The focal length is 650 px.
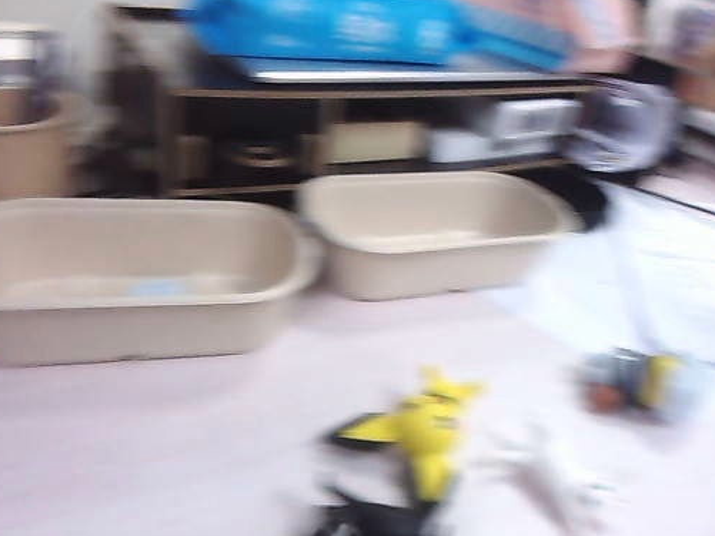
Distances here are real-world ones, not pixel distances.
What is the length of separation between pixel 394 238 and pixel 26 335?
259mm

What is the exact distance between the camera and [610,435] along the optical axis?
13.03 inches

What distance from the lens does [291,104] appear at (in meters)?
0.428

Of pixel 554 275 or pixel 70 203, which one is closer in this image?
pixel 70 203

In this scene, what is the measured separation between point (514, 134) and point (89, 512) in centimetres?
41.9

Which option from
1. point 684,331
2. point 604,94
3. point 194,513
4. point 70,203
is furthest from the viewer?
point 604,94

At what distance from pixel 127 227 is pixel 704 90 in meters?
0.663

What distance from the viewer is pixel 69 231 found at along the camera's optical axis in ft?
1.291

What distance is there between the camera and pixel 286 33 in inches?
17.07

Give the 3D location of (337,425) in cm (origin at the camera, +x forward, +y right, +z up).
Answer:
(30.4, -0.9, -7.4)

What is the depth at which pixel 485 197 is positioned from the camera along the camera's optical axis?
0.505 metres

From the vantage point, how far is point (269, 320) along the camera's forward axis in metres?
0.350

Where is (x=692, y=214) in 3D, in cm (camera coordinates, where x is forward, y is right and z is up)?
(60.8, 32.3, 5.2)

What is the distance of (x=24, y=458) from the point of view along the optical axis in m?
0.288

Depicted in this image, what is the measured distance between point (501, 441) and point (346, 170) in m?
0.254

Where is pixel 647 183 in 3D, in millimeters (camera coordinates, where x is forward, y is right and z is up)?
(671, 306, 90)

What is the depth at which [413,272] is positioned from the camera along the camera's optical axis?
1.343ft

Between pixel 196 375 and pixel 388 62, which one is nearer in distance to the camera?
pixel 196 375

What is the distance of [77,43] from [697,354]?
547 millimetres

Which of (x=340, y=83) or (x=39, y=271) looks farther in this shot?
(x=340, y=83)

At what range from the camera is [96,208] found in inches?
15.47

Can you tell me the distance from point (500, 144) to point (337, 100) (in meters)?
0.171

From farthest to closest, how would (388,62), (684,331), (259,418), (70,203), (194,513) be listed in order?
(388,62)
(684,331)
(70,203)
(259,418)
(194,513)
